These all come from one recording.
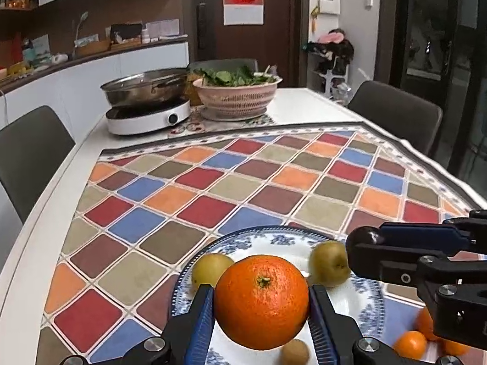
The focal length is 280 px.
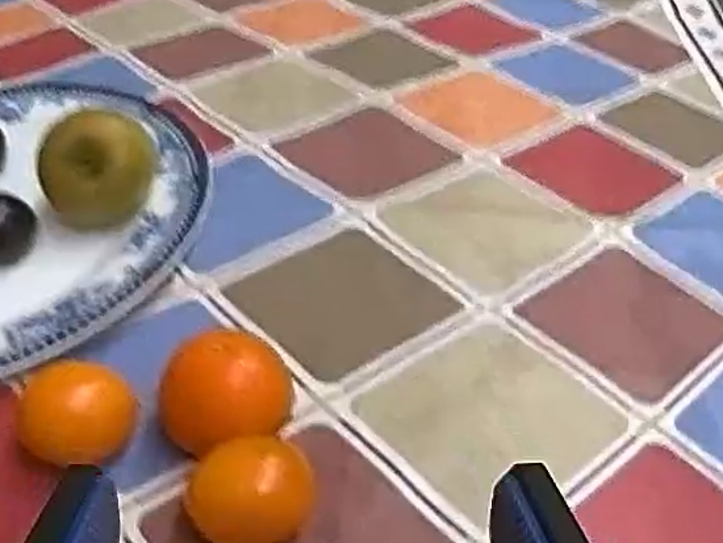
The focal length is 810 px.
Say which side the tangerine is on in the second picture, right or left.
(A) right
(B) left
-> B
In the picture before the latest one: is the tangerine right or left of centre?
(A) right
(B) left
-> A
